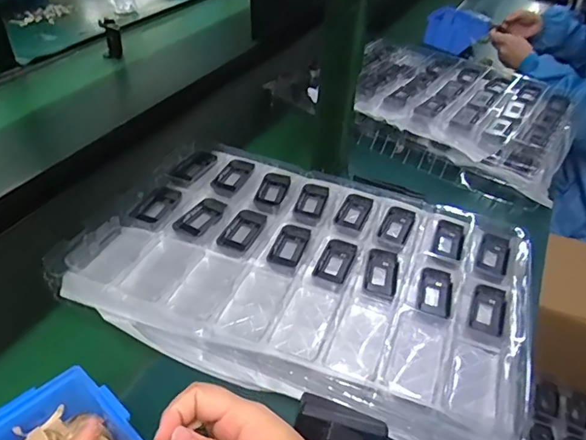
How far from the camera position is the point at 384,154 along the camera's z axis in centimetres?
81.8

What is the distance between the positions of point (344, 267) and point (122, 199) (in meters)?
0.30

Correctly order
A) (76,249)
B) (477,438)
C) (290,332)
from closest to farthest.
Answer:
(477,438), (290,332), (76,249)

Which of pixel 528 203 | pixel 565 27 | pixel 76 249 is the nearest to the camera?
pixel 76 249

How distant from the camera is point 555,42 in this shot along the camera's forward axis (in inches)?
44.29

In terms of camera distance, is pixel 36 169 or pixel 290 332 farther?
pixel 36 169

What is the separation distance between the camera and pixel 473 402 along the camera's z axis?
0.43 meters

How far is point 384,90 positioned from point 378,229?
0.38 m

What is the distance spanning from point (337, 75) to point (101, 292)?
39.6 centimetres

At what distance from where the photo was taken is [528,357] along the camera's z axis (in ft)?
1.52

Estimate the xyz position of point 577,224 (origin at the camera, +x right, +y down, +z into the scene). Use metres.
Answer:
(0.618, 0.009, 1.012)

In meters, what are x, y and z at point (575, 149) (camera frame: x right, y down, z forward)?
(0.558, -0.139, 0.928)

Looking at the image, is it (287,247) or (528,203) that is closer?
(287,247)

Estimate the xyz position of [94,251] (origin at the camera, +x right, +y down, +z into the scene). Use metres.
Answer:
(-0.224, 0.036, 0.548)

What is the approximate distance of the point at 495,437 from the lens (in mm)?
415

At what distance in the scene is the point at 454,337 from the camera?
0.48 meters

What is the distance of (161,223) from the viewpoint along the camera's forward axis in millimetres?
587

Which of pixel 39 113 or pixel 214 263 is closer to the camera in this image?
pixel 214 263

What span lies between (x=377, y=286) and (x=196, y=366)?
210 mm

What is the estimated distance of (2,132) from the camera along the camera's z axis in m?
0.88

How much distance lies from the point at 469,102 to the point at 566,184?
0.36 metres

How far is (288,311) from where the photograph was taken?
50.1cm

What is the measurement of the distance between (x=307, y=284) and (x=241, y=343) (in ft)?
0.33
